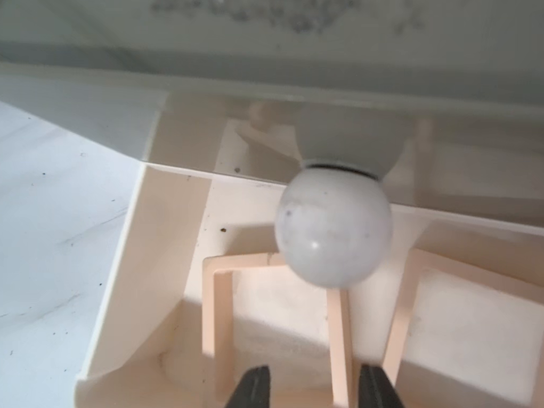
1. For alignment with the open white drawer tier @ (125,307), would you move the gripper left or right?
left
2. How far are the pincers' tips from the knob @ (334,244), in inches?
1.7
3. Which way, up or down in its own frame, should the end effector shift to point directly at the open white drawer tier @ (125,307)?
down
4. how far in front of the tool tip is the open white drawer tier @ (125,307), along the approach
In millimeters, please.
58
